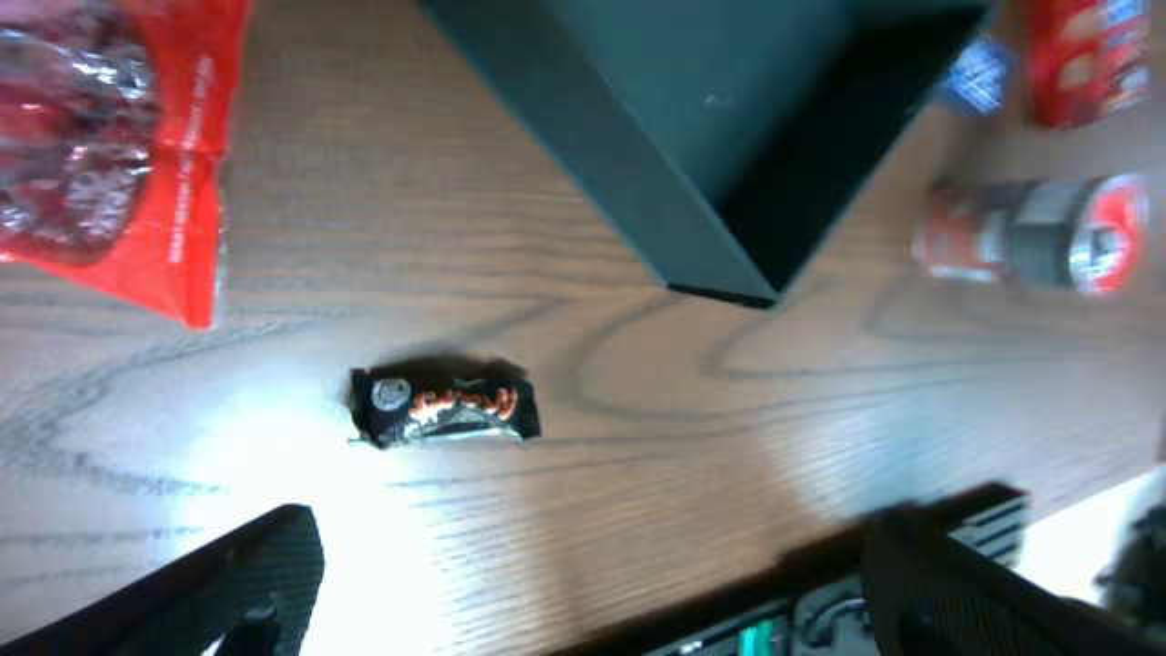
Does moving the red biscuit pack seen at (1090, 33) a short way to the left in the image take it farther from the dark packet seen at (414, 407)? no
In standard image coordinates, where y grows downward, which of the red biscuit pack seen at (1090, 33) or the dark packet seen at (414, 407) has the smaller y value? the red biscuit pack
After rotating the image 360 degrees, is the red biscuit pack seen at (1090, 33) on the right or left of the dark packet seen at (414, 407)? right
If the robot must leave behind whichever item appears nearer the bottom of the photo, which of the dark packet seen at (414, 407) or the red biscuit pack seen at (1090, 33) does it take? the red biscuit pack
Which side edge of the image, left or right, would the red bag seen at (119, 66) reach first if pushed sideways along the shortest route out? left
